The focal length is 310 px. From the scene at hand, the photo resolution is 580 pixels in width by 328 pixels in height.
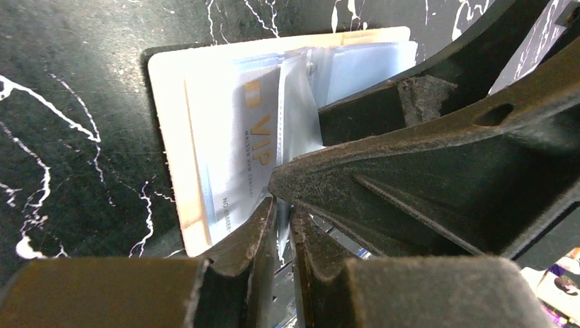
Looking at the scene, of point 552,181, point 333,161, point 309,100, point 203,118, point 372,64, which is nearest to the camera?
point 552,181

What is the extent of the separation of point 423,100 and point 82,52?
139 mm

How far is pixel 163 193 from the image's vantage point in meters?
0.137

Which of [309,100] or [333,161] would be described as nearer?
[333,161]

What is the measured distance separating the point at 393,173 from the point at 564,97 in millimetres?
46

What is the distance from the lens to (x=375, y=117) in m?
0.157

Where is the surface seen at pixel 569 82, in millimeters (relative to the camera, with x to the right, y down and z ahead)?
(64, -19, 70)

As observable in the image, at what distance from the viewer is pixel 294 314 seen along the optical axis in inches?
10.61

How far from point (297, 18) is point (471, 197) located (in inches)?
4.30

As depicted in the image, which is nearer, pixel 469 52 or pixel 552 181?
pixel 552 181

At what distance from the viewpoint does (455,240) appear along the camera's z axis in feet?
0.330

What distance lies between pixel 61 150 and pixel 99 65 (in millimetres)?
32

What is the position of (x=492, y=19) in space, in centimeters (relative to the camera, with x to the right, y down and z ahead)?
(8.5, -6.1, 12.9)

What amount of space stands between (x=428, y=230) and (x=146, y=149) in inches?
4.44

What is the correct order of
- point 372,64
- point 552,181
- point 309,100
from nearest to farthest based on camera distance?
point 552,181 → point 309,100 → point 372,64

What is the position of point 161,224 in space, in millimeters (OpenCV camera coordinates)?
(-61, 29, 142)

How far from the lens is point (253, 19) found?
133 mm

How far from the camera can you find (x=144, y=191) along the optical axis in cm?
13.1

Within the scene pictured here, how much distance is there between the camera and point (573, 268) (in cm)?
247.3

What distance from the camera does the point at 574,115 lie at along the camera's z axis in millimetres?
74

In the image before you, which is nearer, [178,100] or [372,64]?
[178,100]

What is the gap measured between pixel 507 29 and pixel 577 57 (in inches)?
2.52

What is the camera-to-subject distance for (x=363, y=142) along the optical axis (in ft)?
0.348
